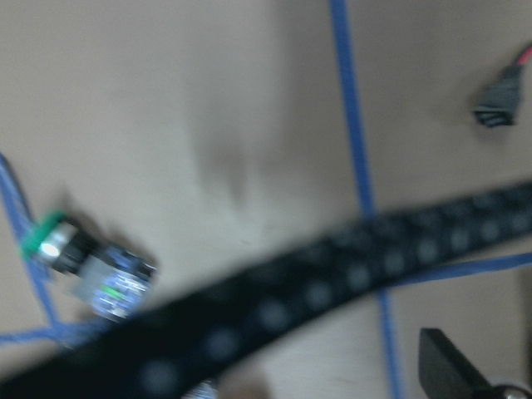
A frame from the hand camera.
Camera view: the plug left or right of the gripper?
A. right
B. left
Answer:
A. right
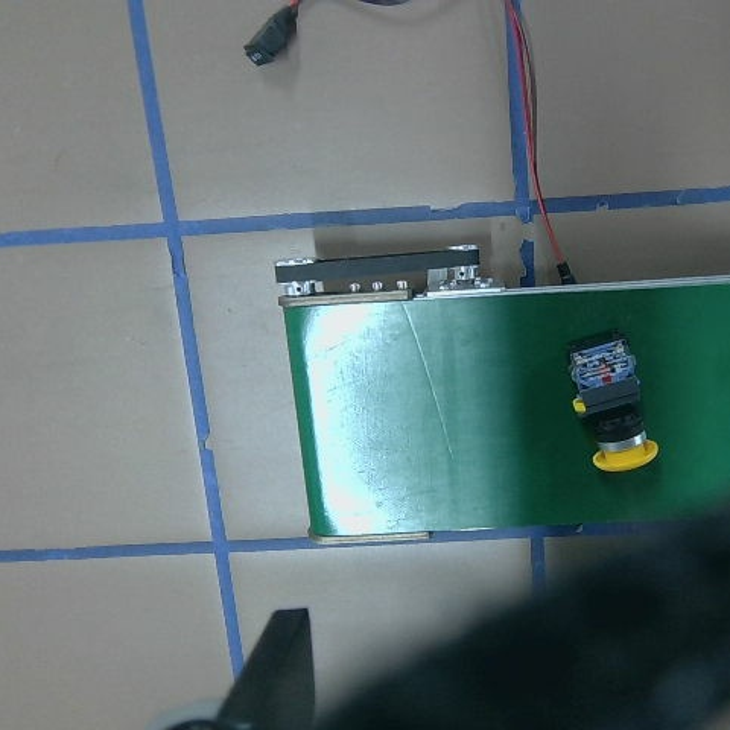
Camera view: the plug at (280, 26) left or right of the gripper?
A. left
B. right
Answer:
A. left
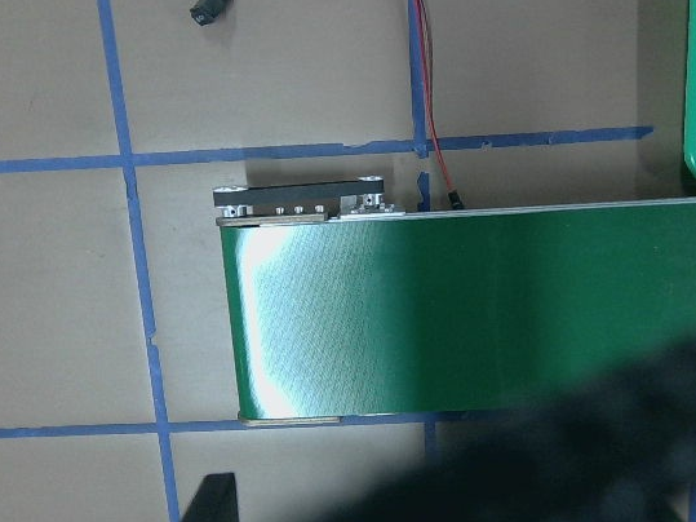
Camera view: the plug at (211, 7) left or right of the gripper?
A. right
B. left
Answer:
B. left
